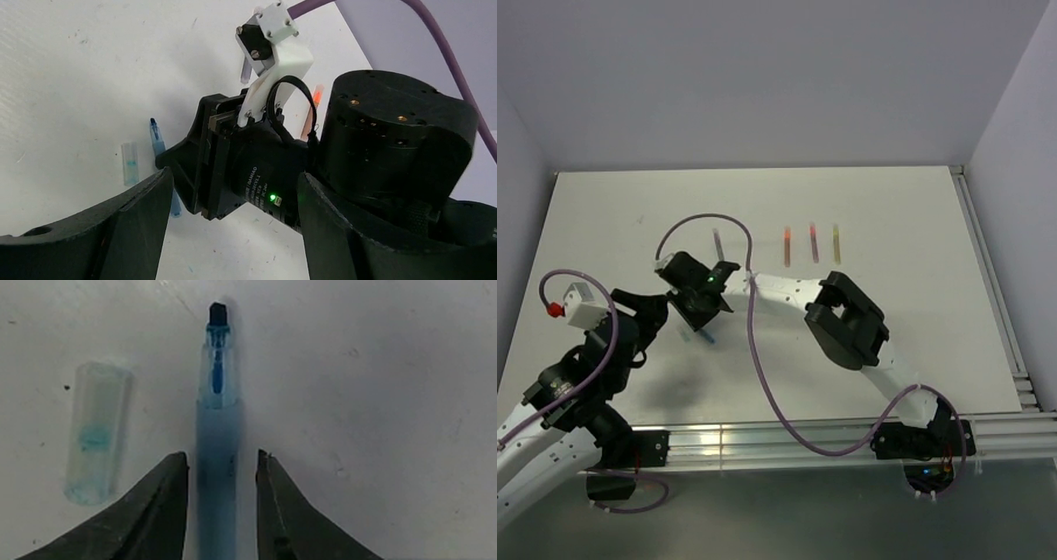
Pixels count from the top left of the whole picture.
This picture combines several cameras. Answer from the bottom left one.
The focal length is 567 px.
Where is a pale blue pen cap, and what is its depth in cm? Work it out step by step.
Pixel: (96, 432)
Edges: (70, 431), (122, 437)
Size in the image = sqrt((122 - 70)**2 + (437 - 431)**2) = 52 px
True size ~ 1.5 cm
Distance = focal length * true size / size in the image = 567 * 1.5 / 52 = 16.4 cm
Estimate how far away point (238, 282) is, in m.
0.14
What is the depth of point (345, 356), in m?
0.14
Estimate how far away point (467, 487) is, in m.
0.15
